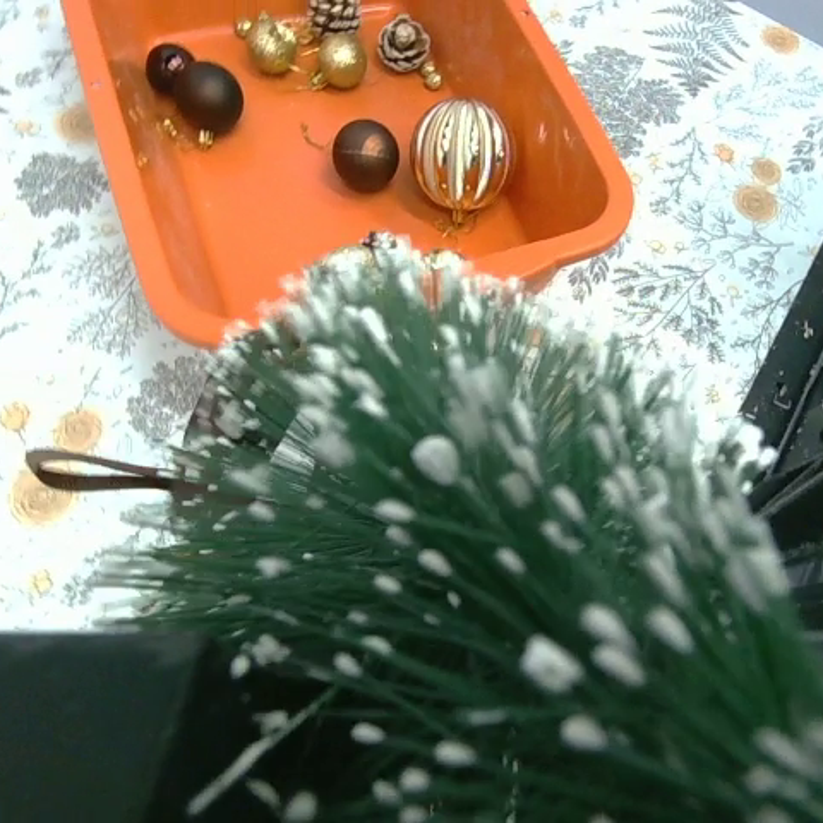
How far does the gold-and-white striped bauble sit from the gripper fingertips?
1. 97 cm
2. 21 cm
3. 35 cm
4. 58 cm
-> 3. 35 cm
